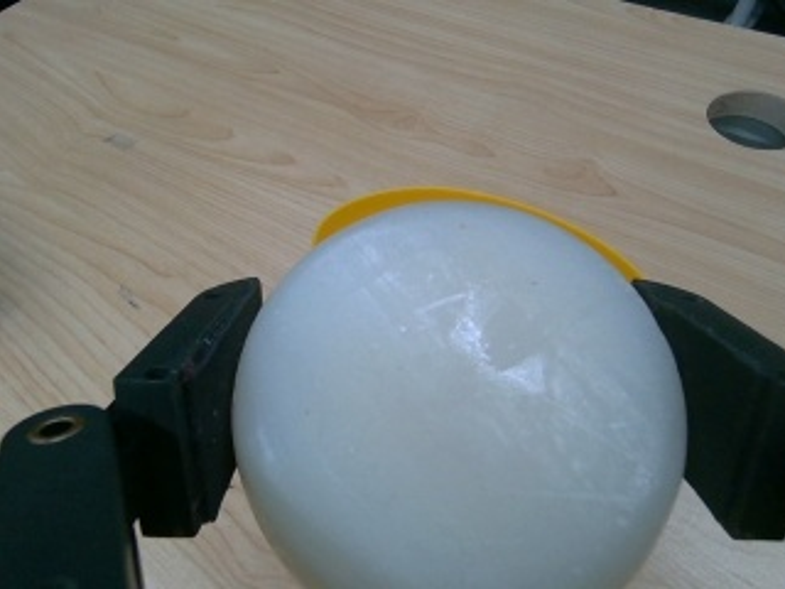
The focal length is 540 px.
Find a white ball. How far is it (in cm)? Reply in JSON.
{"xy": [459, 408], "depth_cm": 6.6}
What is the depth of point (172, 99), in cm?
34.9
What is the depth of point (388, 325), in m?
0.07
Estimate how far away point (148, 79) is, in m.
0.36
